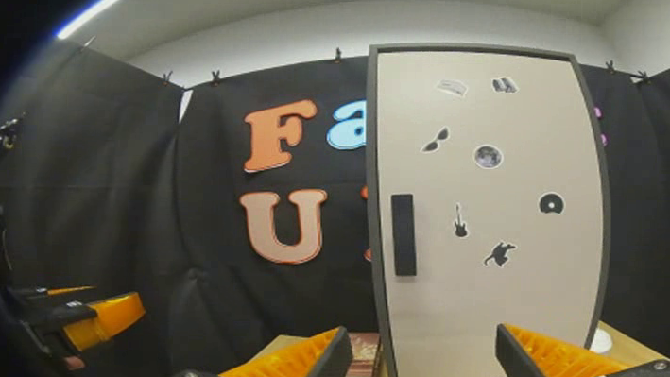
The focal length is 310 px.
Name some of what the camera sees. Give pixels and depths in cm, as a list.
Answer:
- dark vertical handle (403, 234): 42.8 cm
- tall cabinet (487, 217): 41.3 cm

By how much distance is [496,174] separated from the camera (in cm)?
41.6

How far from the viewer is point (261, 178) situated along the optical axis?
107.7 centimetres

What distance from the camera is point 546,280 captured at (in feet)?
1.242

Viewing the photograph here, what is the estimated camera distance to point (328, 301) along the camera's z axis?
994 mm

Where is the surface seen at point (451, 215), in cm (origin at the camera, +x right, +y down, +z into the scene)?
(17.4, 4.6, 42.6)

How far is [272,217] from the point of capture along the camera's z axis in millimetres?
1056

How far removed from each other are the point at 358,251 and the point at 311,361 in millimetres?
911

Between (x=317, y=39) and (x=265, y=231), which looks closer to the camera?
(x=265, y=231)

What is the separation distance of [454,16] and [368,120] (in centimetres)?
181.6

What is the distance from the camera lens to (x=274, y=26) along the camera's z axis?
1.790 m

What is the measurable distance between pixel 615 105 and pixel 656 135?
27.4 cm

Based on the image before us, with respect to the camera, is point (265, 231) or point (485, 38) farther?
point (485, 38)

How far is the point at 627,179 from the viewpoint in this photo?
83.7cm

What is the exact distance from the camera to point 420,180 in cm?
44.1

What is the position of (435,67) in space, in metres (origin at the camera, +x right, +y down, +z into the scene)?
(0.159, -0.244, 0.466)

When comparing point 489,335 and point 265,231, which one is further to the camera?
point 265,231

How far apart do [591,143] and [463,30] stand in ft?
5.552
